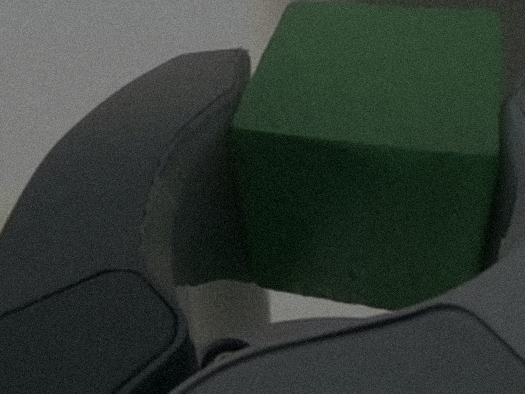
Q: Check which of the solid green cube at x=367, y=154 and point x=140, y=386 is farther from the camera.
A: The solid green cube at x=367, y=154.
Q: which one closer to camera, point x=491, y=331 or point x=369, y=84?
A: Point x=491, y=331.
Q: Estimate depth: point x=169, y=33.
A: 23.1 centimeters.
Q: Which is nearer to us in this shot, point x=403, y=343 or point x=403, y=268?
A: Point x=403, y=343.
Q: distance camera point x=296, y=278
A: 11.8 centimeters.
